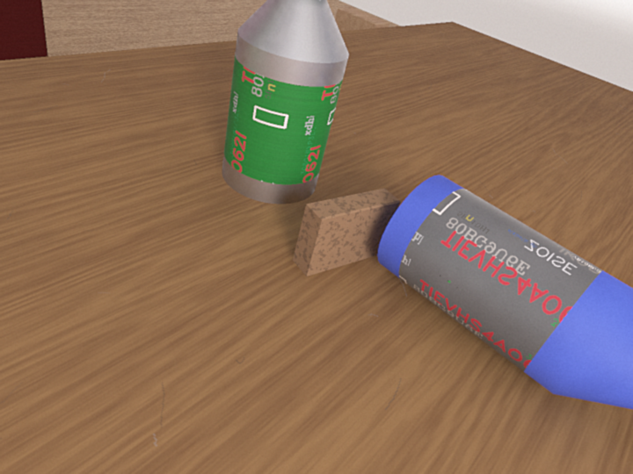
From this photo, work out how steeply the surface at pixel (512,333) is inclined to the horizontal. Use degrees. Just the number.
90
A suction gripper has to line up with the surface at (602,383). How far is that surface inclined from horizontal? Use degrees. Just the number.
87
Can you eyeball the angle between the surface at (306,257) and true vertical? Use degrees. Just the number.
1
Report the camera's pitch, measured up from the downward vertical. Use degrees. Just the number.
54
